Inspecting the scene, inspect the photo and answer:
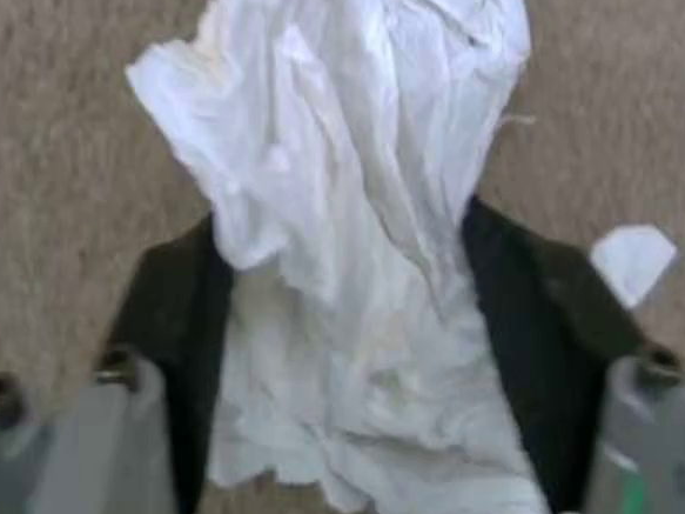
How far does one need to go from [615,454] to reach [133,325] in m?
0.072

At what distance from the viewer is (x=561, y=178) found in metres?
0.133

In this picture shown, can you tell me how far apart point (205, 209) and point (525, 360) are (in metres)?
0.078

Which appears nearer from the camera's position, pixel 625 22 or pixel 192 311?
pixel 192 311

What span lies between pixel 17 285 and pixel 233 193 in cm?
6.4

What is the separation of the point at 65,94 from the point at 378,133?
0.080 meters

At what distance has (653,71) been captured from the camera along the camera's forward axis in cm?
13.3

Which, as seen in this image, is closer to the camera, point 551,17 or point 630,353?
point 630,353

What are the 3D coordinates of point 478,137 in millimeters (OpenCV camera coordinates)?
(28, -19, 122)

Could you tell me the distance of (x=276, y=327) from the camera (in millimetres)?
117

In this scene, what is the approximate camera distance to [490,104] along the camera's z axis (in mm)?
121

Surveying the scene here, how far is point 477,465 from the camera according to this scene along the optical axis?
0.121 m

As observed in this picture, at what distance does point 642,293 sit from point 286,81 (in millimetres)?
85

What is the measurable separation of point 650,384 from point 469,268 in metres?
0.045

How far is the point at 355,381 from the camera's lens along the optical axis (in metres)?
0.116

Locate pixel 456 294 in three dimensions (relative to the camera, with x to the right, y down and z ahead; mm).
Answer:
(23, 6, 121)

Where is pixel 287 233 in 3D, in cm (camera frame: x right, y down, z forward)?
(-1.1, -0.3, 11.0)

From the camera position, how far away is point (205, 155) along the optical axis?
4.21 inches

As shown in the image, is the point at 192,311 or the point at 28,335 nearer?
the point at 192,311

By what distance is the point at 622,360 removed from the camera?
82 millimetres

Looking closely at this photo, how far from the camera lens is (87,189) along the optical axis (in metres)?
0.136
